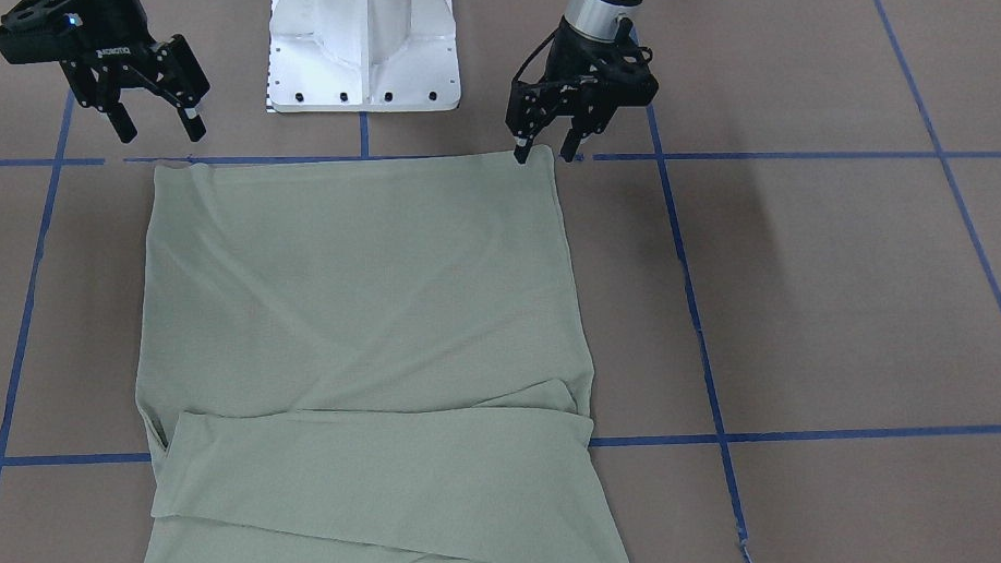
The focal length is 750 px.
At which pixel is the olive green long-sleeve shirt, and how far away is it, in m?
(380, 504), 0.801 m
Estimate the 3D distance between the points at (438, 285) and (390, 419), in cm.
18.5
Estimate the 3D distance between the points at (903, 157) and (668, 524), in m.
0.650
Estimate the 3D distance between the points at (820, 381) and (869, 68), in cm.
54.6
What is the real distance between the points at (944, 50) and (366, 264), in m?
0.942
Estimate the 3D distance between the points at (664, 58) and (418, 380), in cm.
63.2
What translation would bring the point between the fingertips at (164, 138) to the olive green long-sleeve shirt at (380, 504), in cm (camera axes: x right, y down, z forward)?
23.0, 39.0, -0.1
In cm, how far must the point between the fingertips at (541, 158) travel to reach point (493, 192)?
7.4
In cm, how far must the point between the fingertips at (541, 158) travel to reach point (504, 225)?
9.8
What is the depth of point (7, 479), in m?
0.807
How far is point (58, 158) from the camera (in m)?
0.975
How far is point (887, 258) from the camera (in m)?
0.971
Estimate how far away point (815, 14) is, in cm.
115.0
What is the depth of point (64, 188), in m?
0.962
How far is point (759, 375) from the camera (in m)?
0.891
